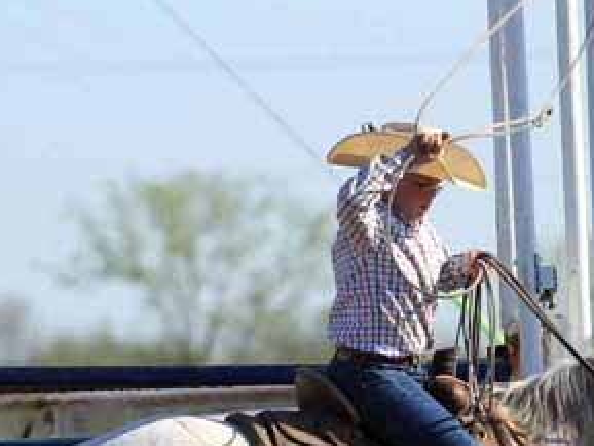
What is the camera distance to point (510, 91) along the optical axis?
16389mm

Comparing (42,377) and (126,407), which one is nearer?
(42,377)

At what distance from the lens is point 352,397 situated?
13899mm

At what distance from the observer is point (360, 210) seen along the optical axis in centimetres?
1366

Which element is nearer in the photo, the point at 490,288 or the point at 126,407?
the point at 490,288

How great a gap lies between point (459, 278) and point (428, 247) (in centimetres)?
18

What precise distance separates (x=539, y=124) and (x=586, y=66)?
2.67 ft

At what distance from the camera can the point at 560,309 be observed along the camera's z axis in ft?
54.4

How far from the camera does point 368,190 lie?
538 inches

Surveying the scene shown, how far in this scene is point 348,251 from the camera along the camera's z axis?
1387cm

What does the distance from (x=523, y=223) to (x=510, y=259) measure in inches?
14.2

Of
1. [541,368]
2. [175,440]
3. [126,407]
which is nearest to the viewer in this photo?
[175,440]

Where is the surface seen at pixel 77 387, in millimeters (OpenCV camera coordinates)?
(-877, 656, 16208)

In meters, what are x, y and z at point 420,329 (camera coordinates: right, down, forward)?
(0.42, 0.37, 13.95)

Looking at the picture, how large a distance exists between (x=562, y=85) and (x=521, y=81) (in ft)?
1.76

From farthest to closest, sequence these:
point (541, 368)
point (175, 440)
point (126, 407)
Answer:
point (126, 407) → point (541, 368) → point (175, 440)

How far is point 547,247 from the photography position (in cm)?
1928

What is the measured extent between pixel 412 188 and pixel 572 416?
3.62 feet

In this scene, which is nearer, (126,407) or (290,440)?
(290,440)

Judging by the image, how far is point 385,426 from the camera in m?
13.7

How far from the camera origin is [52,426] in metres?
25.2

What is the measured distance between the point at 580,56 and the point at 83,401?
24.4 feet

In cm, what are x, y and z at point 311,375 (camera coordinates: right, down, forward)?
(5, 52, 1385)
